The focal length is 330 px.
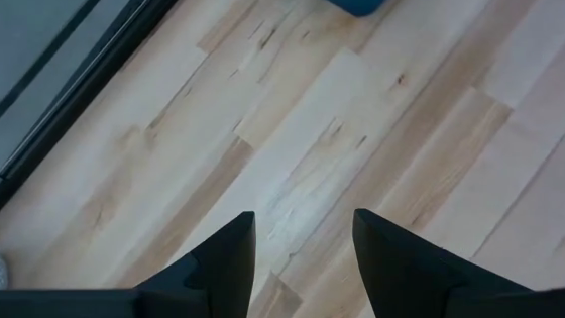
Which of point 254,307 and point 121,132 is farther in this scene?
point 121,132

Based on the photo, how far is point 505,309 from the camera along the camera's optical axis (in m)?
0.045

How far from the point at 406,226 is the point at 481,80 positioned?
161 mm

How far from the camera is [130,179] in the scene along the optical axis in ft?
1.227

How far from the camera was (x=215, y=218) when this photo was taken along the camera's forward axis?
339 mm

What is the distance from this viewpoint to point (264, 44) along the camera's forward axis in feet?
1.265

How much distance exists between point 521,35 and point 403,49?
10.9cm

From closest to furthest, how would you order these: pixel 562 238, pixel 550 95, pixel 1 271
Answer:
pixel 562 238, pixel 550 95, pixel 1 271

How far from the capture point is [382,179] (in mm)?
316

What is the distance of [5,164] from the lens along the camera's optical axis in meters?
0.399

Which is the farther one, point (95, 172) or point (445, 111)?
point (95, 172)

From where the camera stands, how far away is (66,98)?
1.338ft

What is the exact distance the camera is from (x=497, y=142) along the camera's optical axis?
30.4 cm

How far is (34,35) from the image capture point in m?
1.759

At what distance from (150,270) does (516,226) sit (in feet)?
1.148

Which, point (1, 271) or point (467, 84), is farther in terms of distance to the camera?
point (1, 271)

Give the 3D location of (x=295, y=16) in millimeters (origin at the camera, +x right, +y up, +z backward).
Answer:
(15, 167, -388)

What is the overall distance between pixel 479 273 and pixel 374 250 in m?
0.027

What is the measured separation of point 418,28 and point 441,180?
164mm

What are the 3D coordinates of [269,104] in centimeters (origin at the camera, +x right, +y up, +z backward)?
(-1.4, 6.0, -36.3)

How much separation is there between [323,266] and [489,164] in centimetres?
17.8

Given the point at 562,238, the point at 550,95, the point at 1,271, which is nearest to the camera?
the point at 562,238

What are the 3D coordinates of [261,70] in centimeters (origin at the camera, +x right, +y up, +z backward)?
(-2.4, 10.2, -37.7)
